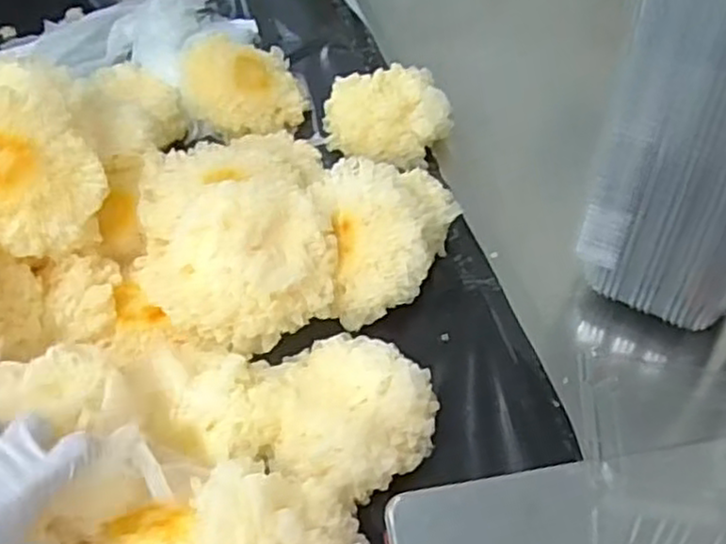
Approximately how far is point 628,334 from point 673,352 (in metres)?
0.04

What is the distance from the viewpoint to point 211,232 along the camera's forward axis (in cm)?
55.2

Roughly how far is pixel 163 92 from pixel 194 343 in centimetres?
33.3

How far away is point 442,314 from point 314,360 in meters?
0.12

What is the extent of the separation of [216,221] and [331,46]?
15.81 inches

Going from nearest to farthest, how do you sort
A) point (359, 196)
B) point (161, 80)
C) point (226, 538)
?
point (226, 538) < point (359, 196) < point (161, 80)

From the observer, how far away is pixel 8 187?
0.56 meters

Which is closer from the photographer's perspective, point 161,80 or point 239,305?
point 239,305

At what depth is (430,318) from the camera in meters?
0.61

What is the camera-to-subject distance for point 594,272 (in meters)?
0.58

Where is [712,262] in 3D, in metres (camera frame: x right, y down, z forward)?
(0.253, -0.007, 0.527)

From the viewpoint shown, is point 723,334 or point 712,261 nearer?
point 712,261

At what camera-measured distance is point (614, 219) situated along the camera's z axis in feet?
1.80

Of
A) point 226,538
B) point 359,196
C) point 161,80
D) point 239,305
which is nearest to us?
point 226,538

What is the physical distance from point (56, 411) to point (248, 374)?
0.13 meters

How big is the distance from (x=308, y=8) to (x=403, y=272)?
1.638 feet

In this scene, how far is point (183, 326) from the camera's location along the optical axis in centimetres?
56.4

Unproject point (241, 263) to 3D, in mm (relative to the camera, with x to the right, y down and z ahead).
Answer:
(-91, -7, 551)

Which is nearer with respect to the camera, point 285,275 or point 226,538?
point 226,538

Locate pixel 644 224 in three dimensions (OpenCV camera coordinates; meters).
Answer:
(0.207, -0.035, 0.536)

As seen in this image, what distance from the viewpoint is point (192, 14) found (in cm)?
86.0

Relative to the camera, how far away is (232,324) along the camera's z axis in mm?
554

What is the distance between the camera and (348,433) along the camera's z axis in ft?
1.62
